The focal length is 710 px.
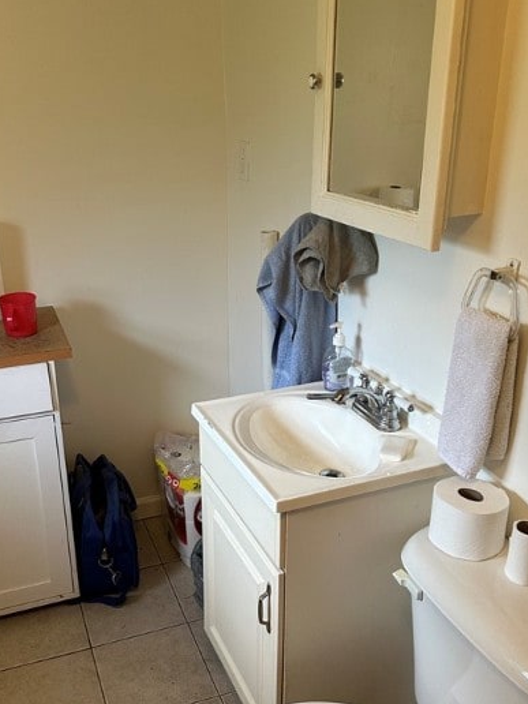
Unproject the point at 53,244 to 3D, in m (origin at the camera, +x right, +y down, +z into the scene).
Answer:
(-0.66, -0.34, 2.22)

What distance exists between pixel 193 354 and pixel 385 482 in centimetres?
128

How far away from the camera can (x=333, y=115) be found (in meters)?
1.50

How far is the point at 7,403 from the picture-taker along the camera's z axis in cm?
185

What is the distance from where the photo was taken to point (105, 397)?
243cm

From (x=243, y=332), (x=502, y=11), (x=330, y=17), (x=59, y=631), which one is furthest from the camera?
(x=243, y=332)

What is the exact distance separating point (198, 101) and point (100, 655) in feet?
5.59

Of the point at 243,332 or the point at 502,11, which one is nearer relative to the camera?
the point at 502,11

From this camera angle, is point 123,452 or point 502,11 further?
point 123,452

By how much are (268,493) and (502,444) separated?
0.43 metres

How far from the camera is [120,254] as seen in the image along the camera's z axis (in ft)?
7.62

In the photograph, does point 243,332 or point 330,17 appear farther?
point 243,332

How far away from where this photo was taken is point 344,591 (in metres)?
1.44

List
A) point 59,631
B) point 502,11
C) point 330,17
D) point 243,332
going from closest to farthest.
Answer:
point 502,11 → point 330,17 → point 59,631 → point 243,332

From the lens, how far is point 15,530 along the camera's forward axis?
1.97 m

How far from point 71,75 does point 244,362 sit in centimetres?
105

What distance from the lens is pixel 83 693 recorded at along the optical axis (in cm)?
181

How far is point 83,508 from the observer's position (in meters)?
2.12

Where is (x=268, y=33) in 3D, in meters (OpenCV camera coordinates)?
(0.01, -0.86, 1.98)

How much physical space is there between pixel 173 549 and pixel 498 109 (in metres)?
1.74

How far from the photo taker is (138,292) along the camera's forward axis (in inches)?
93.8

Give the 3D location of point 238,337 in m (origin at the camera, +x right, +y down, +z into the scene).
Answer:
(-0.09, -0.05, 2.49)

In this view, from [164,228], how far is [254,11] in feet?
2.27
